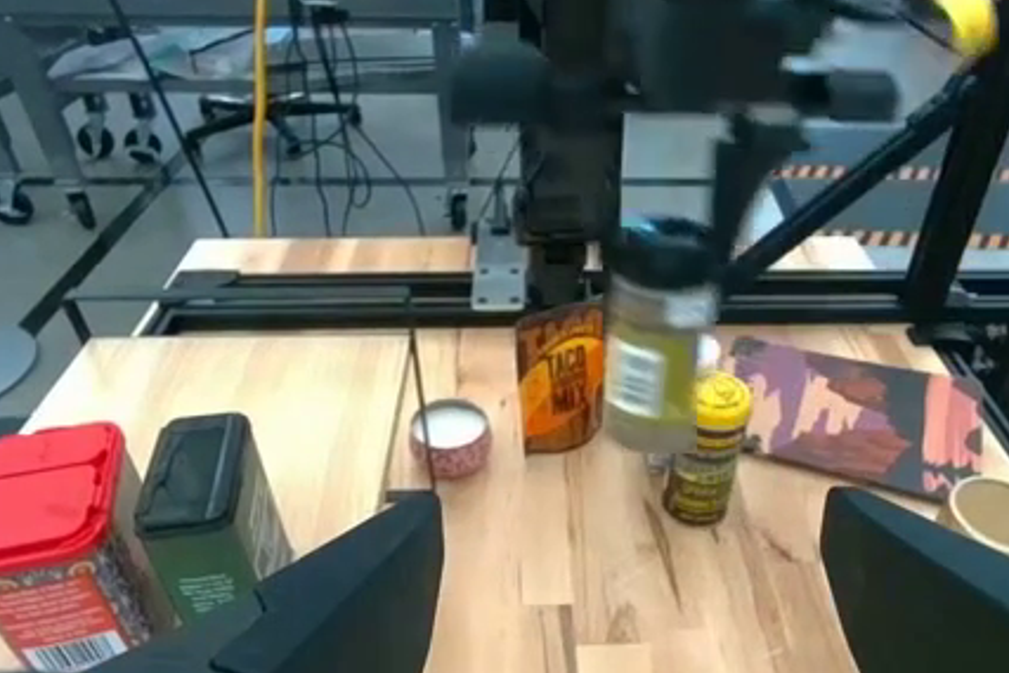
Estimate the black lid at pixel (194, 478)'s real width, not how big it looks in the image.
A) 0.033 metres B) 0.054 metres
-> A
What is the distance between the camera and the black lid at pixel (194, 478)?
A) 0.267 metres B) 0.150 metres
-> A
